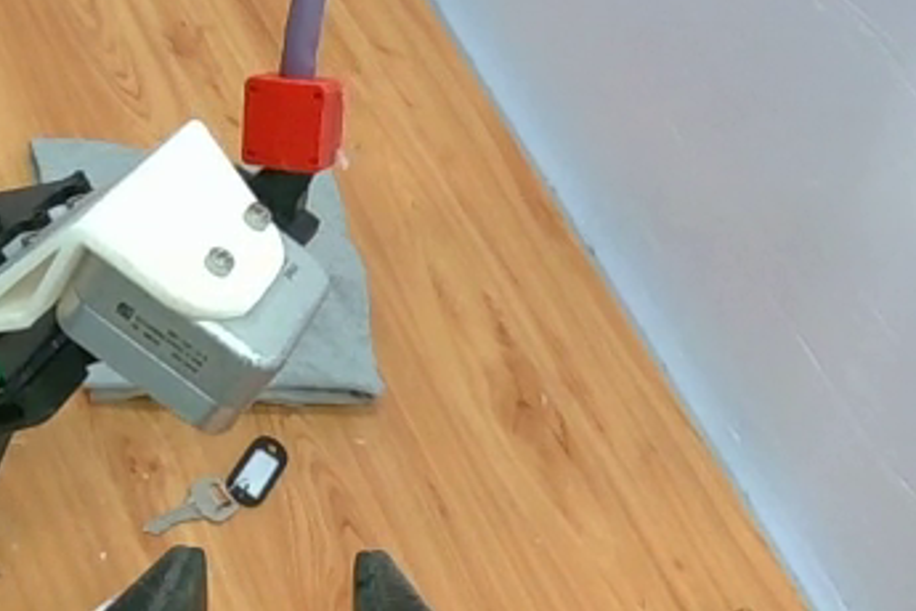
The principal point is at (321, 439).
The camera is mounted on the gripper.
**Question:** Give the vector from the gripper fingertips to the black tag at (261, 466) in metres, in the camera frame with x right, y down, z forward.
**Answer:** (-0.025, -0.006, 0.397)

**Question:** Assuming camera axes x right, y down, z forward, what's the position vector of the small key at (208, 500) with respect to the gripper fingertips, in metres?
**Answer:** (-0.050, 0.011, 0.374)

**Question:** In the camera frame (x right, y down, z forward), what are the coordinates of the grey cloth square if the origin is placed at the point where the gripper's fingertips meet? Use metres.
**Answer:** (0.013, -0.060, 0.431)

